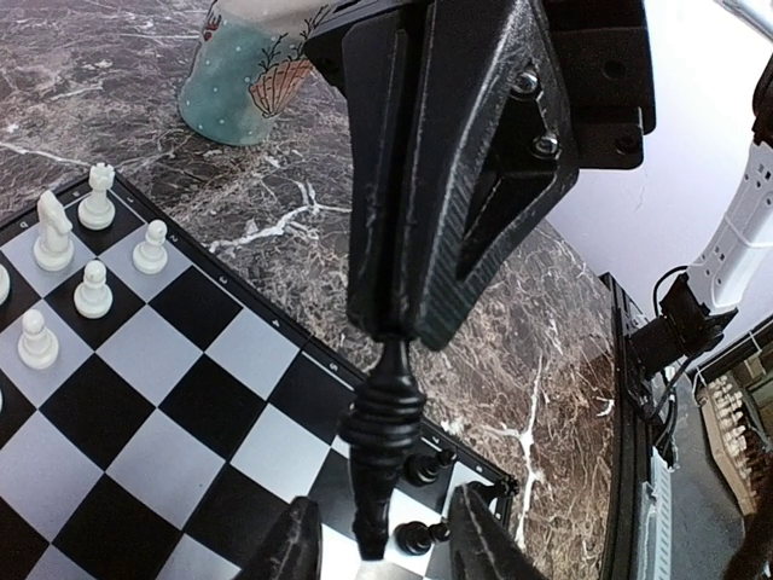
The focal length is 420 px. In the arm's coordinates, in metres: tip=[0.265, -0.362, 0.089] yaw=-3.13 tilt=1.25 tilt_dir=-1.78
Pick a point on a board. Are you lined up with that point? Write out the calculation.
Board: at (181, 417)
Going straight down, the gripper lands at: (290, 541)
Gap right in the picture ~ -0.049 m
Gap up in the picture ~ 0.037 m
Picture right, in the arm's axes = (cos(yaw), sin(yaw)) = (cos(-3.13), sin(-3.13)) = (-1.000, -0.012)
Picture up, in the arm's axes = (-sin(yaw), cos(yaw)) = (0.012, -1.000)
Move = gap right * picture right + gap up * picture up = -0.049 * (-1.000, -0.012) + 0.037 * (0.012, -1.000) = (0.049, -0.036) m
Target = tip + move = (0.265, -0.362) + (0.049, -0.036) = (0.314, -0.398) m
Length of the move = sqrt(0.049**2 + (-0.036)**2) = 0.061 m
Lined up (within 0.02 m)? 0.061 >= 0.02, so no
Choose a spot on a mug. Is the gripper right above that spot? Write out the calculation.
Mug: at (250, 67)
Going straight down, the gripper lands at: (290, 541)
Gap right in the picture ~ -0.088 m
Gap up in the picture ~ 0.224 m
Picture right, in the arm's axes = (cos(yaw), sin(yaw)) = (cos(-3.13), sin(-3.13)) = (-1.000, -0.012)
Picture up, in the arm's axes = (-sin(yaw), cos(yaw)) = (0.012, -1.000)
Move = gap right * picture right + gap up * picture up = -0.088 * (-1.000, -0.012) + 0.224 * (0.012, -1.000) = (0.091, -0.223) m
Target = tip + move = (0.265, -0.362) + (0.091, -0.223) = (0.356, -0.585) m
Length of the move = sqrt(0.091**2 + (-0.223)**2) = 0.241 m
Lined up (within 0.02 m)? 0.241 >= 0.02, so no
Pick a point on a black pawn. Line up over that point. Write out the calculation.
Black pawn: at (414, 537)
Going straight down, the gripper lands at: (290, 541)
Gap right in the picture ~ 0.051 m
Gap up in the picture ~ 0.006 m
Picture right, in the arm's axes = (cos(yaw), sin(yaw)) = (cos(-3.13), sin(-3.13)) = (-1.000, -0.012)
Picture up, in the arm's axes = (-sin(yaw), cos(yaw)) = (0.012, -1.000)
Move = gap right * picture right + gap up * picture up = 0.051 * (-1.000, -0.012) + 0.006 * (0.012, -1.000) = (-0.051, -0.007) m
Target = tip + move = (0.265, -0.362) + (-0.051, -0.007) = (0.214, -0.369) m
Length of the move = sqrt((-0.051)**2 + (-0.007)**2) = 0.051 m
Lined up before the move (within 0.02 m)? 0.051 >= 0.02, so no
